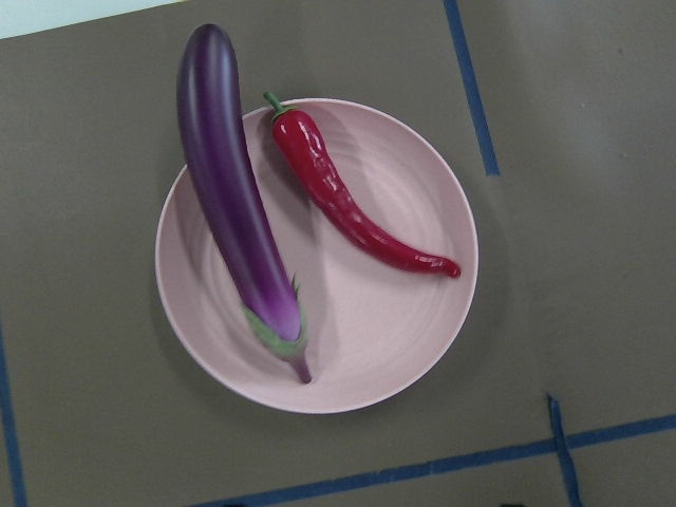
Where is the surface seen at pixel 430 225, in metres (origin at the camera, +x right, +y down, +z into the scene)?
(0.068, -0.023, 0.365)

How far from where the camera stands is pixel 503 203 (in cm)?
37.5

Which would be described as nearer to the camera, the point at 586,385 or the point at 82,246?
the point at 586,385

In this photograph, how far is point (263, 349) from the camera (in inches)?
14.07

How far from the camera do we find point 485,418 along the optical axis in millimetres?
359

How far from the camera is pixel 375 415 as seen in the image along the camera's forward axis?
1.189 feet

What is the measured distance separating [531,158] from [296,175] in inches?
7.14

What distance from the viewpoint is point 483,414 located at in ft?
1.178

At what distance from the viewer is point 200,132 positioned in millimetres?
316

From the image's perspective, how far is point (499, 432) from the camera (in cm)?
35.7

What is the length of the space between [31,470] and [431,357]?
312mm

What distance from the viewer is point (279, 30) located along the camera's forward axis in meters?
0.401

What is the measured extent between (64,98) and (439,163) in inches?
12.12

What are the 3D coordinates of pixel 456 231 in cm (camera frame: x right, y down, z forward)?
(8.5, -1.8, 35.4)

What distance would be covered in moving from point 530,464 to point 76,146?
42.6cm

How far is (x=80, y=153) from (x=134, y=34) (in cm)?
10.9

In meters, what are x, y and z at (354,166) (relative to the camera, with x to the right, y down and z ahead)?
(0.012, -0.069, 0.376)

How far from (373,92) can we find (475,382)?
23.7cm

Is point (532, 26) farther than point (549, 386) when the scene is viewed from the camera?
Yes

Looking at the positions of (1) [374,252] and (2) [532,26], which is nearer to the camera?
(1) [374,252]

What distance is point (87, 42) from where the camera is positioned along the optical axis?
1.337 ft
